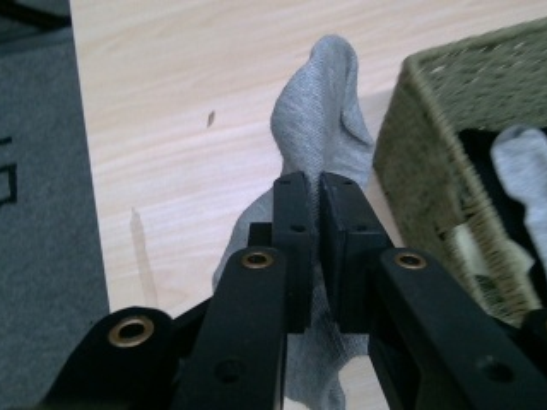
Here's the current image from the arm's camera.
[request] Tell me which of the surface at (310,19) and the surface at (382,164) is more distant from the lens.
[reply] surface at (310,19)
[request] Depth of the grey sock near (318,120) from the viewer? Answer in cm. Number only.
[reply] 13.2
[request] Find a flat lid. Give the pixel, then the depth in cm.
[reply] Not visible.
